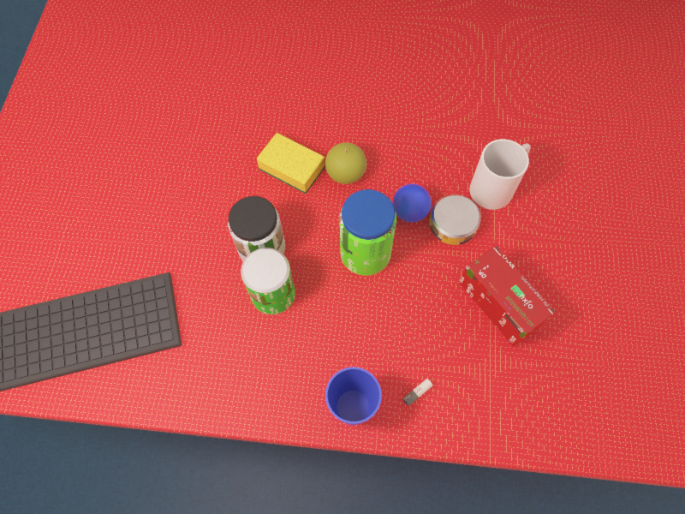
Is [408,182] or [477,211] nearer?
[477,211]

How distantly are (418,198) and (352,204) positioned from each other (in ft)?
0.501

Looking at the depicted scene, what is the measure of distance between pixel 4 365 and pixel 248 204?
1.508 ft

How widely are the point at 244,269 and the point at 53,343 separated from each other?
33.9 centimetres

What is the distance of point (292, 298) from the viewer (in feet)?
3.147

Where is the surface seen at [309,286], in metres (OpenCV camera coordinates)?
(-0.056, 0.050, 0.988)

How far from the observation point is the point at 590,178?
3.515 feet

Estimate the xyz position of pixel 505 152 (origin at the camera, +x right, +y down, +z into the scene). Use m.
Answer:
(0.282, -0.181, 1.008)

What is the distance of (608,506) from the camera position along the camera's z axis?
1.674 m

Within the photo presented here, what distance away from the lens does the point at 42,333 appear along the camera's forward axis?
0.939 meters

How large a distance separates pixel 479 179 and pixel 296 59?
18.32 inches

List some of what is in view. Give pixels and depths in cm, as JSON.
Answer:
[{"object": "can", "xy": [268, 280], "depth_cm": 87.4}, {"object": "box", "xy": [505, 295], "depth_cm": 90.1}, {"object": "ball", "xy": [412, 203], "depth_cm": 98.1}]

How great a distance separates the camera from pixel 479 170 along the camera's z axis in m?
0.990

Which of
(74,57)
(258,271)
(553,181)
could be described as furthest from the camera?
(74,57)

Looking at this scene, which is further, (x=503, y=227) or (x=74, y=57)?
(x=74, y=57)

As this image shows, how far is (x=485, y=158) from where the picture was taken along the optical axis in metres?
1.022

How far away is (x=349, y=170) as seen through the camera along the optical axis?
1.016m

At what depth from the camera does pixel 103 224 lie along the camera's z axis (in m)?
1.038
